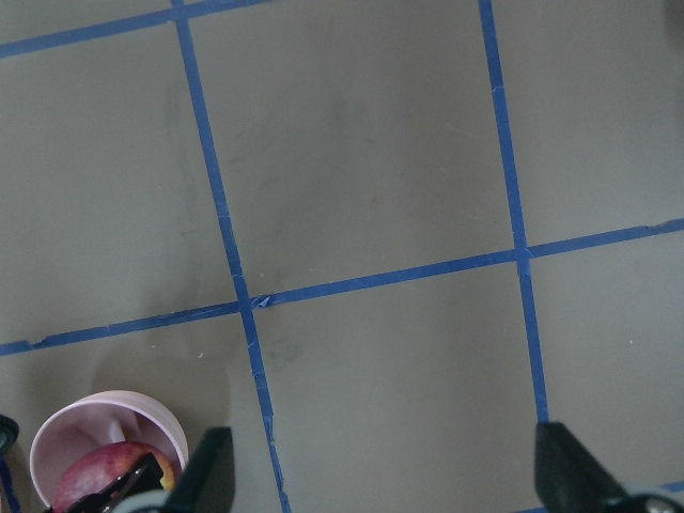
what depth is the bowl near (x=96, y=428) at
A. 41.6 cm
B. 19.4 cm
A
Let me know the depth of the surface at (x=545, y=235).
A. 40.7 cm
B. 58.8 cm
A
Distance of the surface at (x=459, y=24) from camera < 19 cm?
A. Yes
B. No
B
